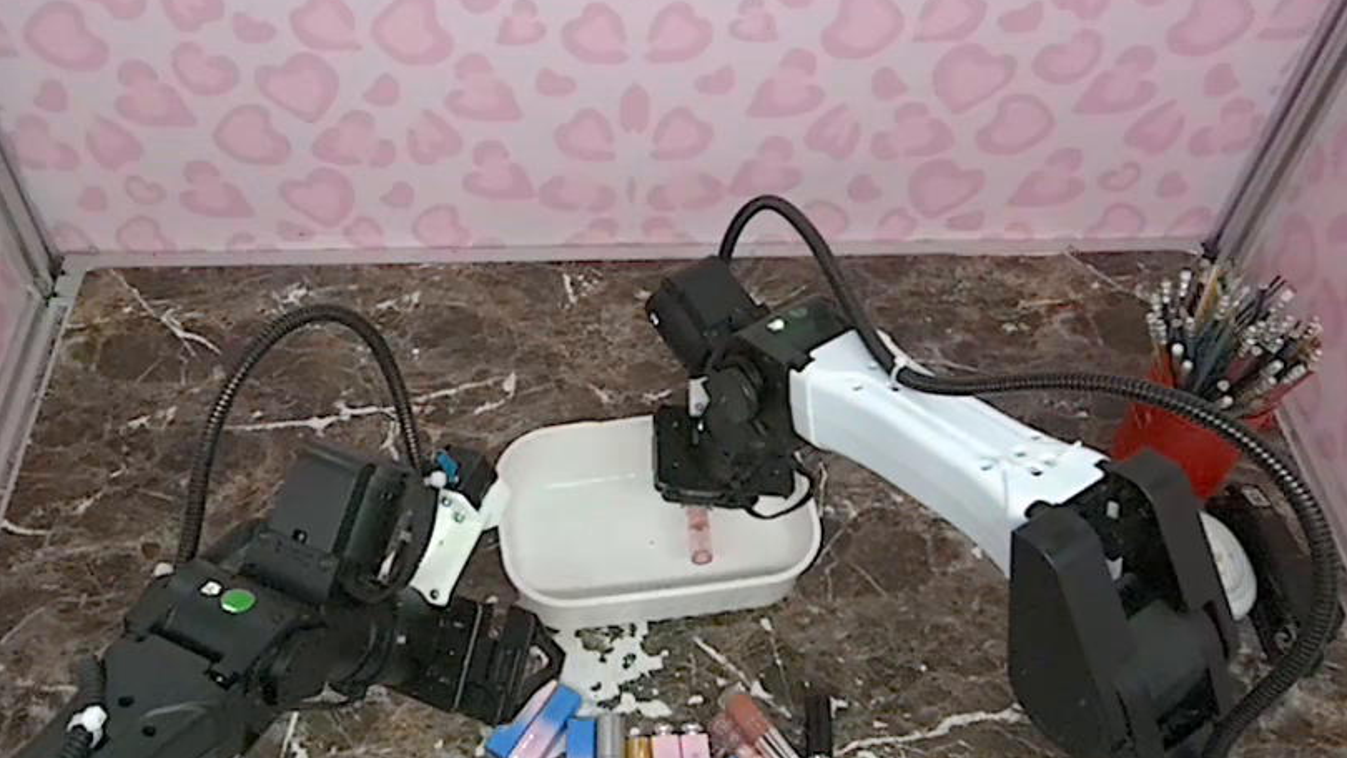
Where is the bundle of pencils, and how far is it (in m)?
(1241, 348), 0.923 m
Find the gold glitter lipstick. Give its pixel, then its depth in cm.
(639, 742), 90.9 cm
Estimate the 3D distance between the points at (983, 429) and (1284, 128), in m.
0.71
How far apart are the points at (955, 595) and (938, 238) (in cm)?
42.5
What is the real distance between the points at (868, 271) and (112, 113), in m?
0.73
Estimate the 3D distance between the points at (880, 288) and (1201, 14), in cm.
36.3
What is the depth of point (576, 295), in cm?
121.6
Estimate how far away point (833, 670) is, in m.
0.96
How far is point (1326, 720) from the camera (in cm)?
92.3
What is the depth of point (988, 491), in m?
0.61
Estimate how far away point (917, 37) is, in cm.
109.5
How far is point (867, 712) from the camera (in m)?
0.94
